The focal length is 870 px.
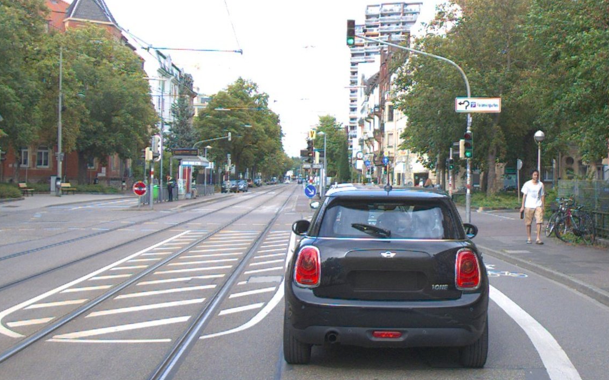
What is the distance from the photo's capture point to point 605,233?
19717mm

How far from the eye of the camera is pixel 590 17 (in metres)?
15.3

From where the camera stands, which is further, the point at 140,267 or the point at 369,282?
the point at 140,267

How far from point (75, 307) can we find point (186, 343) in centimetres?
276

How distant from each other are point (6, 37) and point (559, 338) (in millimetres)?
56110

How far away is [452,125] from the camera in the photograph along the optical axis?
164 feet

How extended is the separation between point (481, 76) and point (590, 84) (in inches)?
1286

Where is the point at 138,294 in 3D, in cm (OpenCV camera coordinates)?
(-226, 136, 1229)

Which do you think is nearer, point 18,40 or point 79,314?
point 79,314

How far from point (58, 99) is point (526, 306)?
6135 centimetres

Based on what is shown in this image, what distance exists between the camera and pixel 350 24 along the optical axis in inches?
1123

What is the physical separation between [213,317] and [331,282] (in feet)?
12.2

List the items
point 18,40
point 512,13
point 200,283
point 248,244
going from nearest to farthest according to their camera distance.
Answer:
1. point 200,283
2. point 248,244
3. point 512,13
4. point 18,40

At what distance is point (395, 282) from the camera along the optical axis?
265 inches

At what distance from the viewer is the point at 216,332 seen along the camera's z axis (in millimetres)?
9186

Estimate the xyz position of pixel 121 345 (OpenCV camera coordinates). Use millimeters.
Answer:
(-1714, 1399, 8517)

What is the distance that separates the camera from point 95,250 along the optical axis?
19.9 m

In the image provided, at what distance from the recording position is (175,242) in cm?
2229

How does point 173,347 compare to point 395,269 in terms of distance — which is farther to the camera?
point 173,347

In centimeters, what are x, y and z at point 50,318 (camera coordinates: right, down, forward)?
(-283, 137, 1017)

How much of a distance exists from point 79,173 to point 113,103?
255 inches

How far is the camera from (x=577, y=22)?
1562 centimetres

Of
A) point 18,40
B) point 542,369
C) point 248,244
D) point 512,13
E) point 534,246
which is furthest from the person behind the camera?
point 18,40
